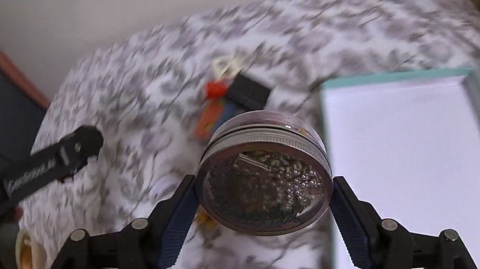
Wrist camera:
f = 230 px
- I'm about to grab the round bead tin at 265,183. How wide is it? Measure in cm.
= 5.9
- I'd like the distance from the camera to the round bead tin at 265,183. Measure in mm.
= 101
